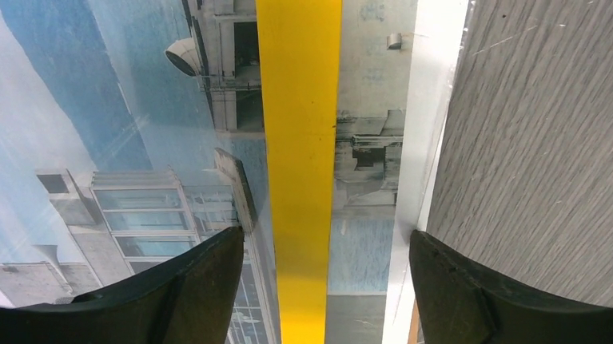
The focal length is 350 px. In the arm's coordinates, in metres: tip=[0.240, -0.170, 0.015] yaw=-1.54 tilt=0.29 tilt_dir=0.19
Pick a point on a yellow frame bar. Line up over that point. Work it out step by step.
Yellow frame bar: at (299, 23)
Where the gripper would land: (324, 235)
Error right in the image ≈ -0.004 m
Error up in the image ≈ 0.085 m
Image right, in the arm's axes = (cos(yaw), sin(yaw)) = (cos(-1.54), sin(-1.54)) = (0.031, -1.000)
Image up, in the arm's axes = (-sin(yaw), cos(yaw)) = (1.000, 0.031)
Move = error right · image right + error up · image up = -0.004 · (0.031, -1.000) + 0.085 · (1.000, 0.031) = (0.085, 0.007) m
Goal = tip + move = (0.240, -0.170) + (0.085, 0.007) = (0.325, -0.163) m
Distance to move = √(0.085² + 0.007²) = 0.085 m
Lined up before moving (within 0.02 m)? 0.085 ≥ 0.02, so no
